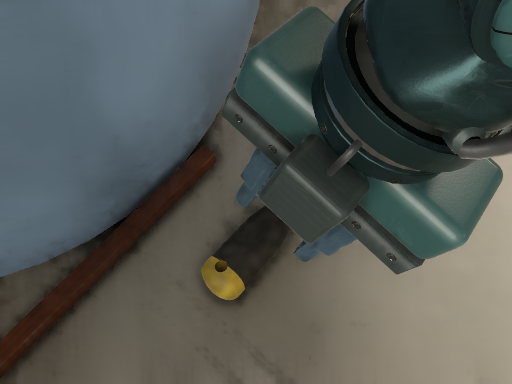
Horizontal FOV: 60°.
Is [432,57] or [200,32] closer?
[432,57]

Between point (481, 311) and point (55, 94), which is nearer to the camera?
point (55, 94)

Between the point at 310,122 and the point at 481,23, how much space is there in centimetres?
7.9

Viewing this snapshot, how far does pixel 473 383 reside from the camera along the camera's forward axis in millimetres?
298

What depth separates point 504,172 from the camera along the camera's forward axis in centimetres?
37.3

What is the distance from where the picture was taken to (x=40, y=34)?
0.754 feet

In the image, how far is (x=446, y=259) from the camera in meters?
0.34

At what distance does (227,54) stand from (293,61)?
0.19 m

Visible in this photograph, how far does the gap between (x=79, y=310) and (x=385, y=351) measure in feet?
0.72

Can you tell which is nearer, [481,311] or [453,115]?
[453,115]

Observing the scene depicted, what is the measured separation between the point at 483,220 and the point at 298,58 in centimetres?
25.4

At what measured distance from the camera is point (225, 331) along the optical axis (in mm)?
316

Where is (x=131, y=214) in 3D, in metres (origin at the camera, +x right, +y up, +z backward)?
(-0.097, -0.017, -0.344)

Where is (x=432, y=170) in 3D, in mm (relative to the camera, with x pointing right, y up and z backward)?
(58, 7, -145)

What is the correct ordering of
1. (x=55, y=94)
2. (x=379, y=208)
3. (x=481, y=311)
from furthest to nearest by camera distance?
1. (x=481, y=311)
2. (x=55, y=94)
3. (x=379, y=208)

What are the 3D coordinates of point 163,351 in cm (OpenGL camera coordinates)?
(-6.5, -11.2, -31.0)

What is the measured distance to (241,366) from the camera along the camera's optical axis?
1.001 ft

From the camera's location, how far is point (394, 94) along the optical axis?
0.422ft

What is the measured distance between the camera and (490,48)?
106 millimetres

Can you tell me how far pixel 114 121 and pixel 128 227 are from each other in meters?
0.09

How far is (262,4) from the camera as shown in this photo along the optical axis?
471 millimetres

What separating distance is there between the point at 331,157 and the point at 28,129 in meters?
0.18

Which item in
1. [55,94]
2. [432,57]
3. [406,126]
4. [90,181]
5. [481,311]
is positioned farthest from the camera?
[481,311]
